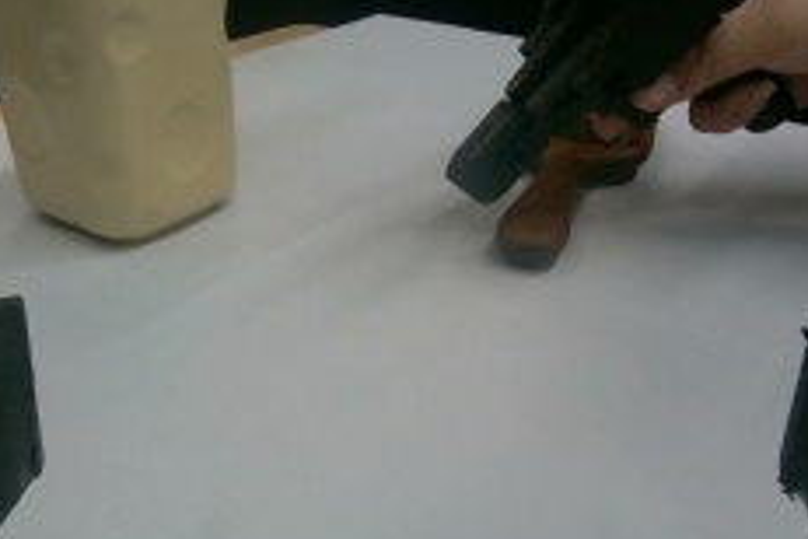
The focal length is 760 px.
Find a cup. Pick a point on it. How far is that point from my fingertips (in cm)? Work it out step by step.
Where the fingertips would meet: at (404, 352), depth ≈ 11.4 cm
Cup: at (110, 82), depth ≈ 29.2 cm
Ahead = object depth − fingertip depth = 29.2 − 11.4 = 17.8 cm
Right of the fingertips ≈ -9.8 cm
Down from the fingertips ≈ -9.2 cm
Total distance = √(ahead² + right² + down²) = √(17.8² + (-9.8)² + (-9.2)²) = 22.3 cm
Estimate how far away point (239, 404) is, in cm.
24.6
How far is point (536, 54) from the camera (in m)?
0.32
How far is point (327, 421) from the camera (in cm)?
24.0
